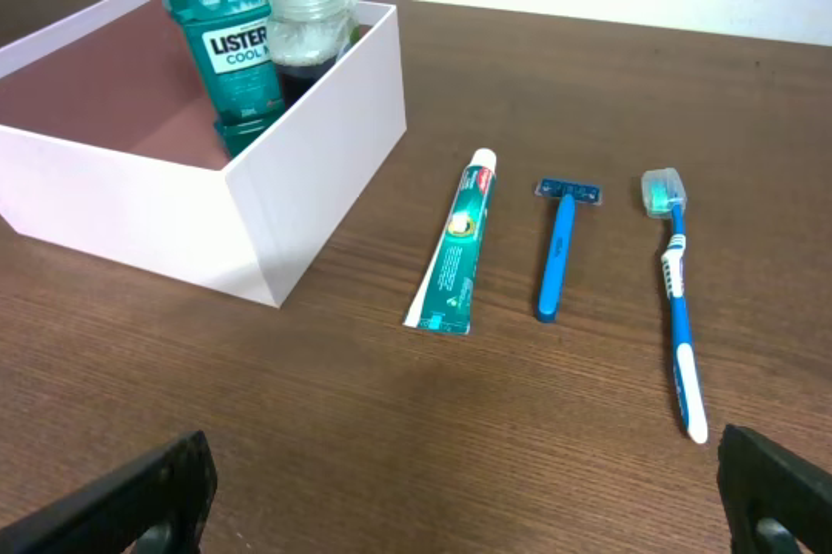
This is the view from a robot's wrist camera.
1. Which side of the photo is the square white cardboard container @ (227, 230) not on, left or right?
Right
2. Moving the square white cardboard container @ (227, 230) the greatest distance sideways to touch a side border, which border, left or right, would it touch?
Right
